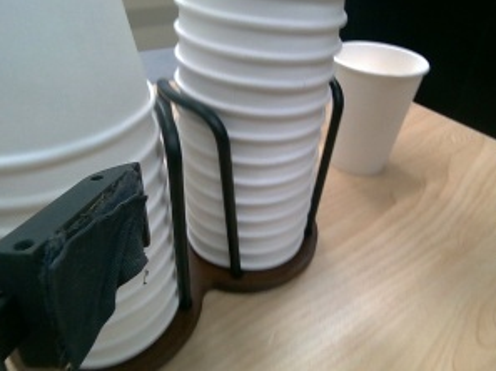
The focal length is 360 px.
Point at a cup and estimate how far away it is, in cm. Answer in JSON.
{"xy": [371, 82], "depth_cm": 29.6}
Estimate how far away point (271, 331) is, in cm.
21.9
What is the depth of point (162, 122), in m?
0.160
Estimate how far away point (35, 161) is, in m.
0.112
